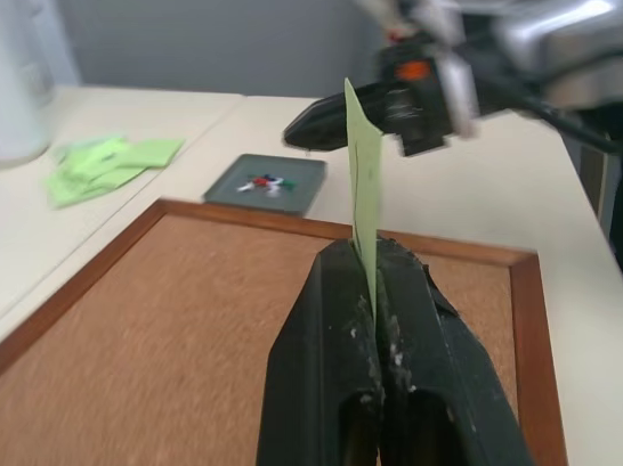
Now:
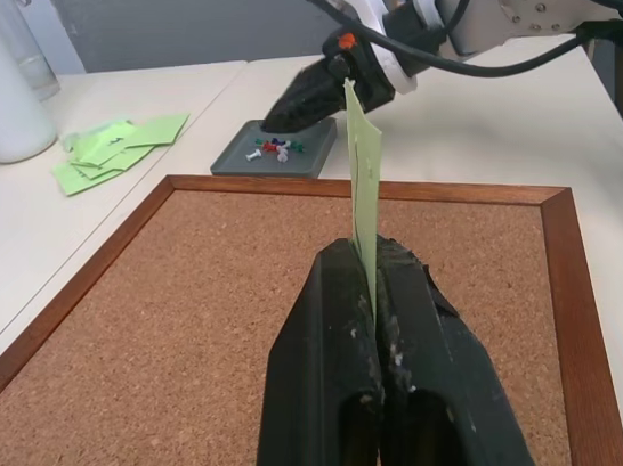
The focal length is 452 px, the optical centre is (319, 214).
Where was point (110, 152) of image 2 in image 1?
[101, 168]
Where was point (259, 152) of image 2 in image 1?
[251, 185]
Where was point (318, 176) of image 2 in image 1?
[307, 216]
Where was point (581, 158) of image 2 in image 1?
[548, 226]
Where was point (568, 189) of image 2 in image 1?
[535, 255]
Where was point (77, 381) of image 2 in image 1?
[55, 394]
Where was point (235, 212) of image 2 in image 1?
[224, 242]
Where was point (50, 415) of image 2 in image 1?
[26, 426]
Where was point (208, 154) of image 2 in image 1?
[199, 182]
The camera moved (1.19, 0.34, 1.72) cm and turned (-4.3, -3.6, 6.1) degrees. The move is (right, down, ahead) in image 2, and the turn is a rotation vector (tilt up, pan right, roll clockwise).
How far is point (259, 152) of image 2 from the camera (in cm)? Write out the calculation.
Same point in image 1: (251, 185)
Lens distortion: small
With the camera's turn undone = (251, 185) rotated by (4.3, 3.6, -6.1) degrees = (275, 157)
Disparity in x = 275 − 259 = 16 px
Pixels from centre = 275 − 319 = -44 px
Depth = (focal length × move right − pixels from centre × move ahead) ÷ disparity = (452 × 1.19 − (-44) × 1.72) ÷ 16 = (537.88 − (-75.68)) ÷ 16 = 613.56 ÷ 16 = 38.3 cm
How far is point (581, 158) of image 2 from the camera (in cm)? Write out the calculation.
Same point in image 1: (548, 226)
Lens distortion: small
With the camera's turn undone = (548, 226) rotated by (4.3, 3.6, -6.1) degrees = (584, 165)
Disparity in y = 165 − 158 = 7 px, too small to triangulate
Estimated depth ≈ 32.4 cm
